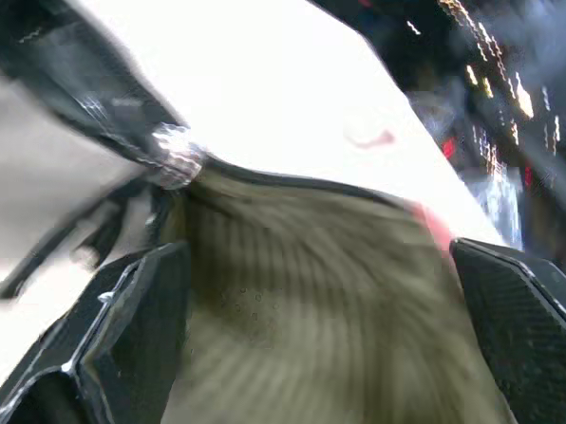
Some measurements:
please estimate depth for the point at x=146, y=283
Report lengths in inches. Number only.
2.8
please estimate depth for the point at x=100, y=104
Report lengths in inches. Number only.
4.0
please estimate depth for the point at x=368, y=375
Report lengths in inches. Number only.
6.5
